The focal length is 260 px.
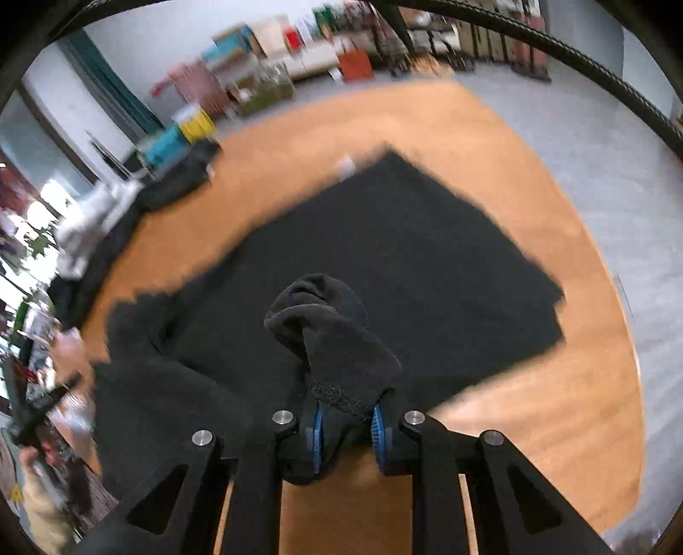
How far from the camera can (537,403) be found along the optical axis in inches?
4.82

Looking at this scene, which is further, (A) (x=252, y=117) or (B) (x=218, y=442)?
(A) (x=252, y=117)

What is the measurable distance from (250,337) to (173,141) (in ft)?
8.89

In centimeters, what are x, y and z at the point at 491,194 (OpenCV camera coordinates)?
(14.0, -9.6, 20.6)

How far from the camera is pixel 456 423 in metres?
0.13

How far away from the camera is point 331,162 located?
11.19 inches

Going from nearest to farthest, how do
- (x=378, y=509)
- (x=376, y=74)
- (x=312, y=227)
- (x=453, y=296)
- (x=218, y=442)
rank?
(x=218, y=442) < (x=378, y=509) < (x=453, y=296) < (x=312, y=227) < (x=376, y=74)

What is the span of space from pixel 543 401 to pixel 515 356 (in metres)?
0.04

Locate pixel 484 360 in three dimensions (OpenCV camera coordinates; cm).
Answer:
(9.0, 4.2, 14.6)

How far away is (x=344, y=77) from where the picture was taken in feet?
4.69

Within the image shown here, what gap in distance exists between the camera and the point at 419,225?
20.9 centimetres

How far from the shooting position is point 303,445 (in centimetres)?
7.1

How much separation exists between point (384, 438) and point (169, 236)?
1.326 feet

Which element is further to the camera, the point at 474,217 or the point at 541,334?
the point at 474,217

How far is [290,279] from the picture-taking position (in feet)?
0.70

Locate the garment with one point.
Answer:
[384,240]

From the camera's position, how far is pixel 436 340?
0.16m

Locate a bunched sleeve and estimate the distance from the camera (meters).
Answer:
(333,333), 0.114 meters

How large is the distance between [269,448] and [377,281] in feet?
0.48
